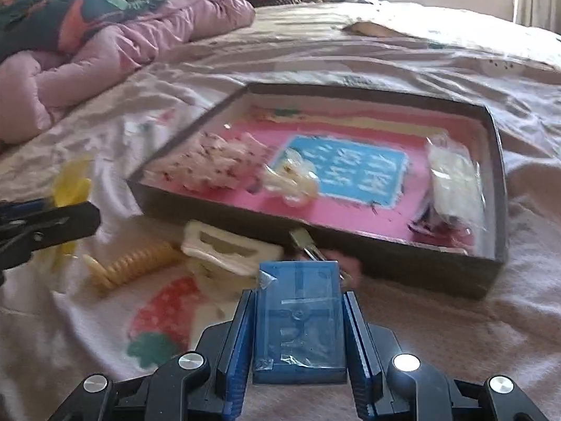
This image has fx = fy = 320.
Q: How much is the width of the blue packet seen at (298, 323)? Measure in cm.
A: Approx. 2.7 centimeters.
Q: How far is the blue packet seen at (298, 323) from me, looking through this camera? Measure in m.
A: Approx. 0.097 meters.
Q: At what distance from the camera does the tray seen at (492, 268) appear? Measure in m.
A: Approx. 0.157 meters.
